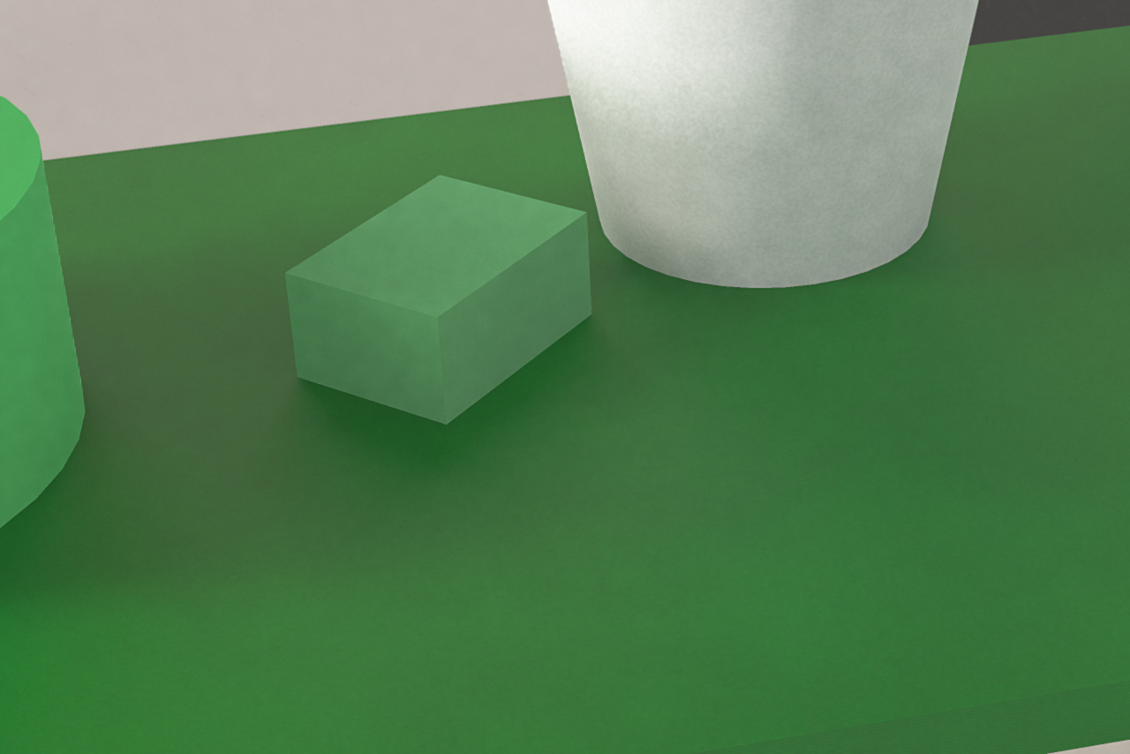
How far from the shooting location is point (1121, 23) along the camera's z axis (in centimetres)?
80.2

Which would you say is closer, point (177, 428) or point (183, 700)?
point (183, 700)

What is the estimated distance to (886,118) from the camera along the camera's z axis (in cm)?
41.7

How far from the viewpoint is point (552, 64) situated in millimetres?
3042

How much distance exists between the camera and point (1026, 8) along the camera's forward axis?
2.790ft

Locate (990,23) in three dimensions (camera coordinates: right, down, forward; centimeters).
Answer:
(15.6, -13.0, 87.0)

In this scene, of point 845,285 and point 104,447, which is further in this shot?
point 845,285

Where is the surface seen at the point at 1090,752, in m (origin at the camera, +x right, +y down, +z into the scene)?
(0.160, 0.114, 0.718)

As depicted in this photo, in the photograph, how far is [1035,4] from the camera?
845 mm

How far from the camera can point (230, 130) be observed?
9.547ft

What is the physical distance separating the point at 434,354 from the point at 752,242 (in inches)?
2.73

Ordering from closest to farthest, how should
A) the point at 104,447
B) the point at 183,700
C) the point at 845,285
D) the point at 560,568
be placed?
the point at 183,700, the point at 560,568, the point at 104,447, the point at 845,285

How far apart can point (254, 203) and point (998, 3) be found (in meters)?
0.46

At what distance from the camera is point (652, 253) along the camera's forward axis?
1.442ft

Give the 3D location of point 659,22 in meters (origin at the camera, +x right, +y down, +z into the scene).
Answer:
(0.016, -0.060, 0.403)

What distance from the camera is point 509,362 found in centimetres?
40.9

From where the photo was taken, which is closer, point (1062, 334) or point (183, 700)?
point (183, 700)

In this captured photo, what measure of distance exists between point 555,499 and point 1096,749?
39.2 cm

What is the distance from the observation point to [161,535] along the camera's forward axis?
372mm

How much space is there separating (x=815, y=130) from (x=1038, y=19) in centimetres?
45.7

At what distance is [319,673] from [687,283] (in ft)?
0.42

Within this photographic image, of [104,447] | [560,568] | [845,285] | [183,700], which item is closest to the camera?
[183,700]

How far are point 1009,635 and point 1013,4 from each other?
555 millimetres
